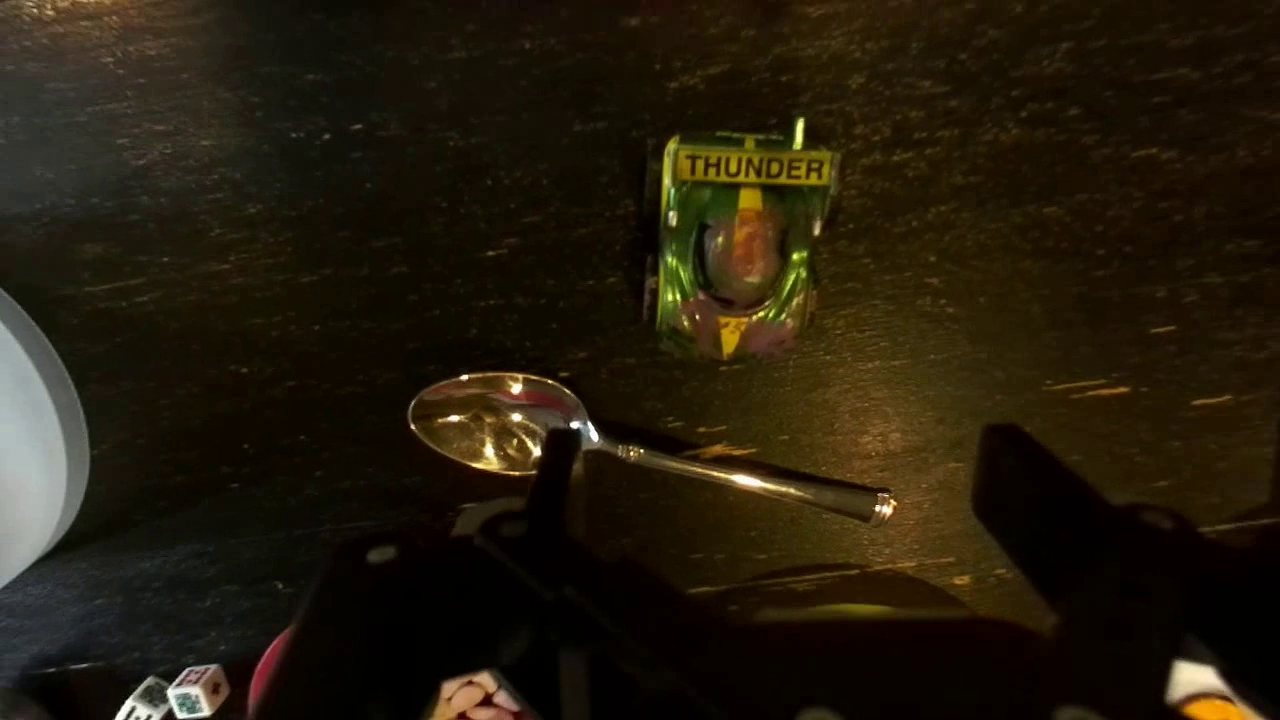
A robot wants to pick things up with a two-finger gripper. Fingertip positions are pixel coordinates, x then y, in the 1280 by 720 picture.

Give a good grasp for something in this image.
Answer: [[407, 354], [566, 436]]

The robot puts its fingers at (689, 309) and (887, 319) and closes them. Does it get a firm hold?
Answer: No

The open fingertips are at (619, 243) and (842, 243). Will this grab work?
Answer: Yes

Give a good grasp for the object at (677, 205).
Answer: [[629, 238], [832, 248]]

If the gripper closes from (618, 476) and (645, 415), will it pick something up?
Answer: Yes

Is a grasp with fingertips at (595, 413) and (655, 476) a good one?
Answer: No

